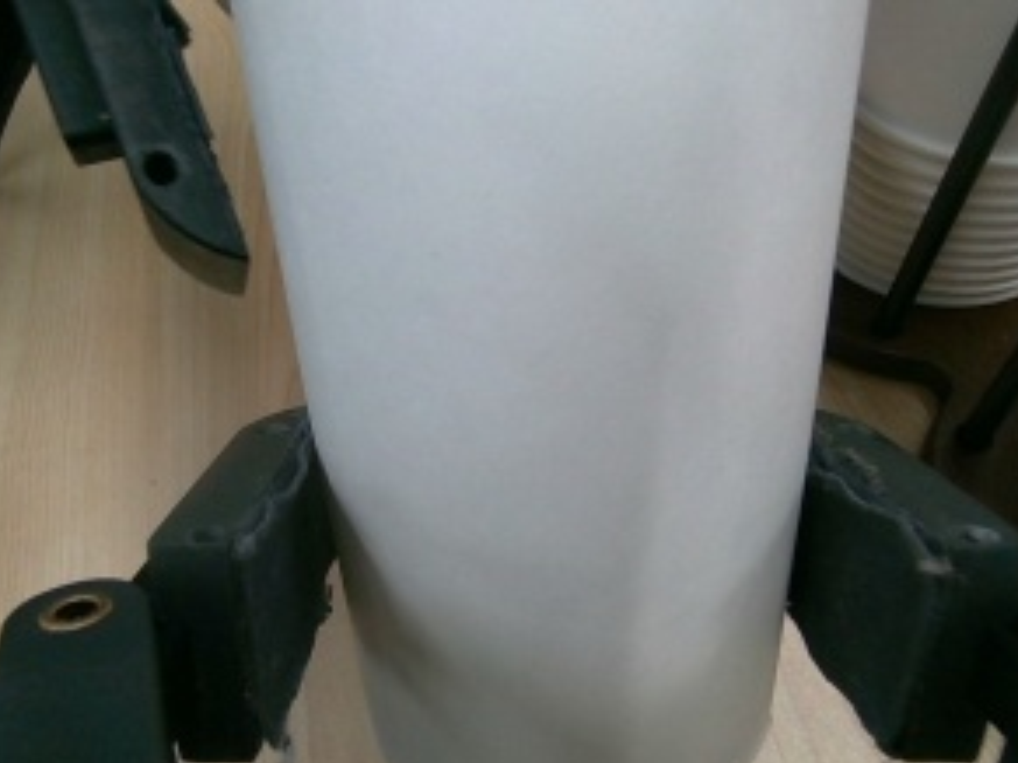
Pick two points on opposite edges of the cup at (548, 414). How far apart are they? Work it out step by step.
Physical size ≈ 5.2 cm
Edges: (309, 414), (813, 414)
Apparent size = 813 - 309 = 504 px
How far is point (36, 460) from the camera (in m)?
0.244
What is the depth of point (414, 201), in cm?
6.0
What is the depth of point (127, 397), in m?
0.252
